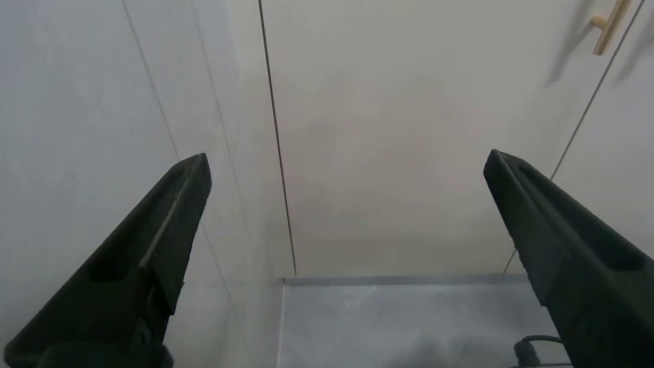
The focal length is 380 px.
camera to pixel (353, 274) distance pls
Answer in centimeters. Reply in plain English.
The range from the camera to pixel (353, 274) is 71.9 centimetres.
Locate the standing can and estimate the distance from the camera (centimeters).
No standing can in view, so I can't say.
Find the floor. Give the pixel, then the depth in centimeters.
(415, 326), 73.0 centimetres
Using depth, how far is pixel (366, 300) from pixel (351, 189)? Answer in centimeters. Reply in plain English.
Measured point to point, pixel (366, 300) and pixel (351, 189) are 31.6 centimetres apart.
